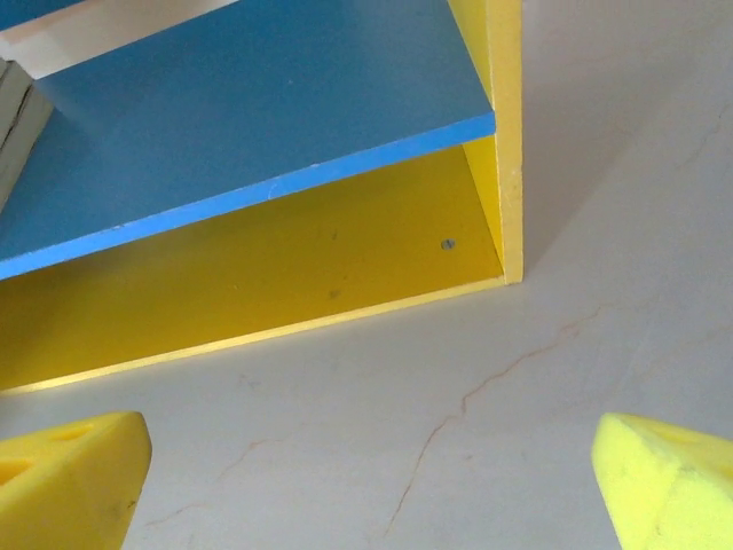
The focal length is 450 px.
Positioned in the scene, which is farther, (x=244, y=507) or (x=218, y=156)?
(x=244, y=507)

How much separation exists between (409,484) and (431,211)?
0.185 meters

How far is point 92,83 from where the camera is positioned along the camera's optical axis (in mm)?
317

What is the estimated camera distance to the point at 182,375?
33.5cm

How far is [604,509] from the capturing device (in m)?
0.218

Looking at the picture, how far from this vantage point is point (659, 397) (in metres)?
0.237

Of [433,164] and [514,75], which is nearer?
[514,75]

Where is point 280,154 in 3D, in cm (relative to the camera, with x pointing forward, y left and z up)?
(21.1, 3.9, 5.7)

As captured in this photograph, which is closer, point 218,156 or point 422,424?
point 218,156

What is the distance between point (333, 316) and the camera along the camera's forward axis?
31.4 centimetres

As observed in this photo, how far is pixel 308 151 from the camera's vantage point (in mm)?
205

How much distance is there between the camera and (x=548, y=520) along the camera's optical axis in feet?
0.730

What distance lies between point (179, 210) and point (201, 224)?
198mm

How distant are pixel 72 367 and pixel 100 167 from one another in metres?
0.191

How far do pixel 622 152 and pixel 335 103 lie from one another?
0.756 feet

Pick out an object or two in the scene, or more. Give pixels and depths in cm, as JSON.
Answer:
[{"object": "blue board", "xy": [252, 115], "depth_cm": 23.3}]

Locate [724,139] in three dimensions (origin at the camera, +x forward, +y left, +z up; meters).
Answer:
(0.310, -0.250, 0.094)

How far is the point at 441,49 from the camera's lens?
0.215 meters
